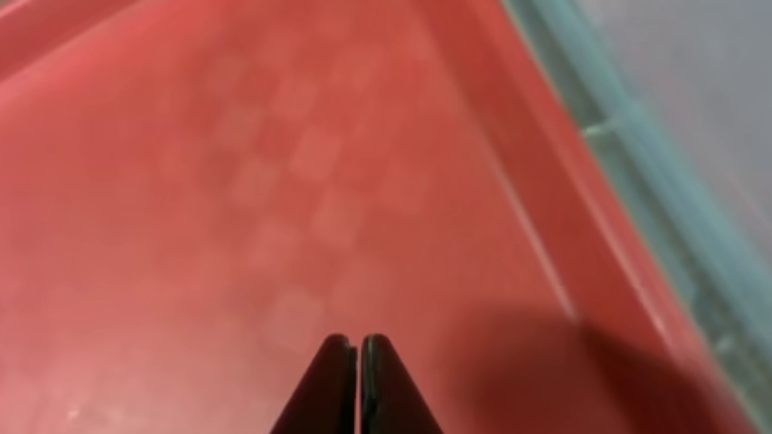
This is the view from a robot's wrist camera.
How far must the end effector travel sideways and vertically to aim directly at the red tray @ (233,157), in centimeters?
3.3 cm left / 0.7 cm up.

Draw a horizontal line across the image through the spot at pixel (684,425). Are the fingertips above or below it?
Above.

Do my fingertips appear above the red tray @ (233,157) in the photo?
No.

